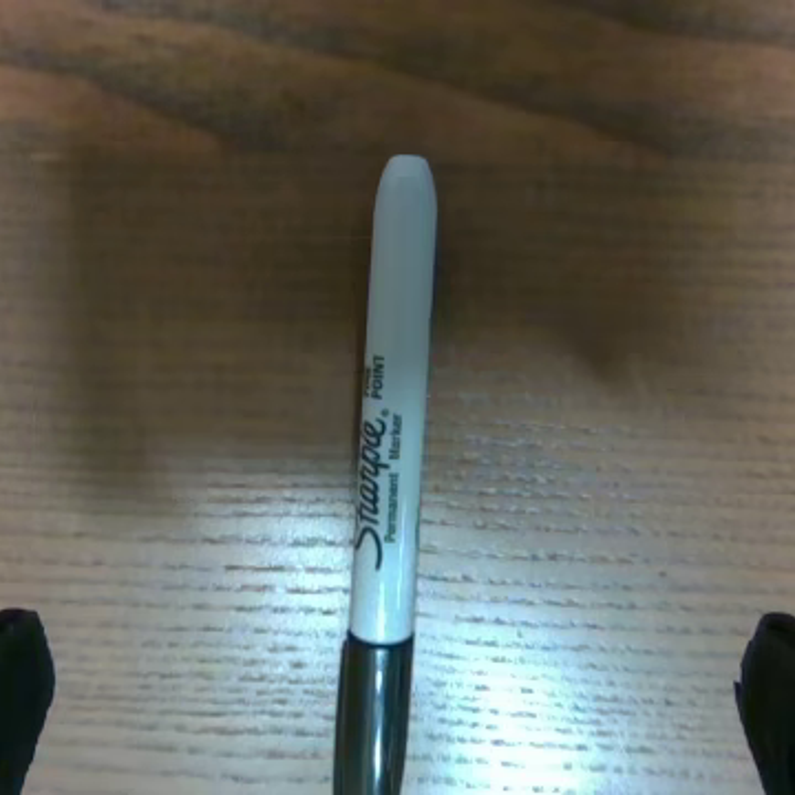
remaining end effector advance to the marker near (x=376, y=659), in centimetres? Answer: 2.8 centimetres.
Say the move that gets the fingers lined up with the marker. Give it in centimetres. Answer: Shift it 0.2 centimetres left and 3.1 centimetres down.
